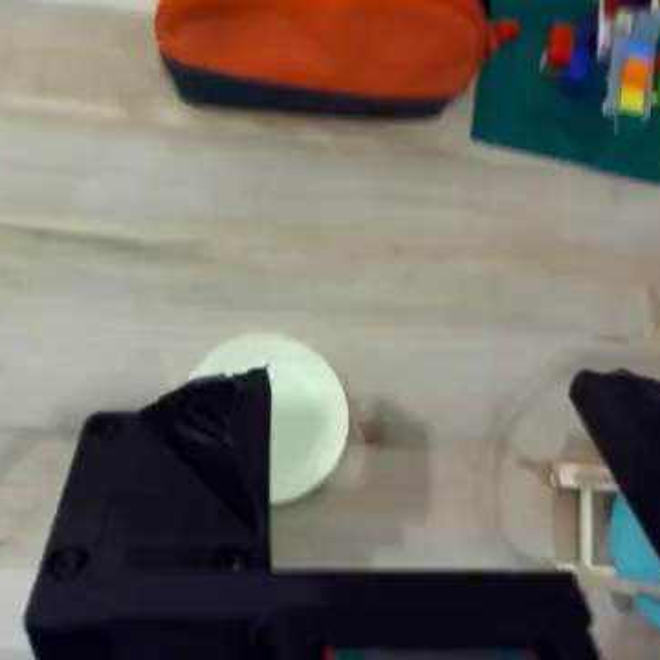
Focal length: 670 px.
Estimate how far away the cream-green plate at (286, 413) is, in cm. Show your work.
True size ≈ 11.7 cm
Edge pixels: (235, 335), (329, 478)
Apparent size = √((329 - 235)² + (478 - 335)²) = 171 px
Distance from the camera = focal length · true size / apparent size = 670 · 11.7 / 171 = 45.8 cm
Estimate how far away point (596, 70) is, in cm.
54.7
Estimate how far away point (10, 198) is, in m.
0.47
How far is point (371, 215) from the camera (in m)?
0.50
